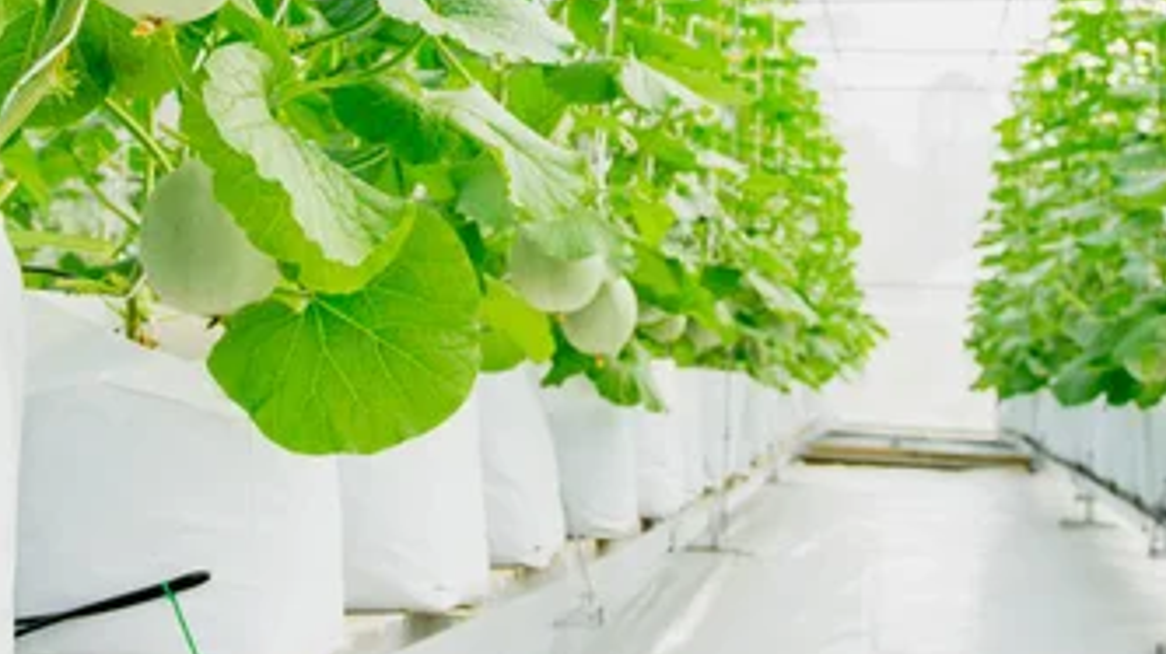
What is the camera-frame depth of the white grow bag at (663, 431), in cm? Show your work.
Edges: (663, 362), (669, 516)
Physical size parallel to the image plane ≈ 28.2 cm
Size in pixels = sqrt((669 - 663)^2 + (516 - 362)^2) = 154 px
Focal length ≈ 1780 px
Depth = focal length * physical size / size in pixels = 1780 * 28.2 / 154 = 325.9 cm
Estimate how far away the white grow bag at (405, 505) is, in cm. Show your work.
Edges: (466, 399), (464, 605)
Physical size parallel to the image plane ≈ 18.3 cm
Size in pixels = sqrt((466 - 464)^2 + (605 - 399)^2) = 206 px
Depth = focal length * physical size / size in pixels = 1780 * 18.3 / 206 = 158.1 cm
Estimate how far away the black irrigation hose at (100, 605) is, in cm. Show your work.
Edges: (13, 629), (212, 577)
Physical size parallel to the image plane ≈ 13.2 cm
Size in pixels = sqrt((212 - 13)^2 + (629 - 577)^2) = 206 px
Depth = focal length * physical size / size in pixels = 1780 * 13.2 / 206 = 114.1 cm
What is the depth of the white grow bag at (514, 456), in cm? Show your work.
Edges: (511, 369), (531, 567)
Physical size parallel to the image plane ≈ 23.3 cm
Size in pixels = sqrt((531 - 511)^2 + (567 - 369)^2) = 199 px
Depth = focal length * physical size / size in pixels = 1780 * 23.3 / 199 = 208.4 cm
